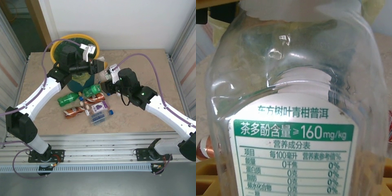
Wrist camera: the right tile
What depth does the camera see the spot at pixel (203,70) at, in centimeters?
58.2 cm
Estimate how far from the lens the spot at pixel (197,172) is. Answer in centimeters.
6.5 cm
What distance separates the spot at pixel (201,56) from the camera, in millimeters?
680 mm
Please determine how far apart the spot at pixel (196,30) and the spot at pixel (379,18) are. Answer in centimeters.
66.5 cm
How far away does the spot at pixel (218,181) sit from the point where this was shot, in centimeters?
6.0 cm
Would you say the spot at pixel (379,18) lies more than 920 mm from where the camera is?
No
